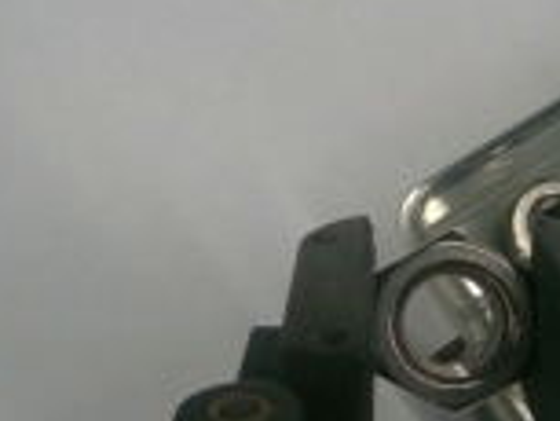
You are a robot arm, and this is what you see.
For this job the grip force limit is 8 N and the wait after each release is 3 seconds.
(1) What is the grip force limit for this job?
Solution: The grip force limit is 8 N.
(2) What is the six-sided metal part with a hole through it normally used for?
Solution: Fastening onto a bolt
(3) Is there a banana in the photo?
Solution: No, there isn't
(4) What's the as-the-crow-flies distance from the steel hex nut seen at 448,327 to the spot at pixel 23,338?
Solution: about 9.5cm
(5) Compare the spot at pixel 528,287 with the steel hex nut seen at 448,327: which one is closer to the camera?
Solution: the spot at pixel 528,287
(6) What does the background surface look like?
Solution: Plain, pale grey
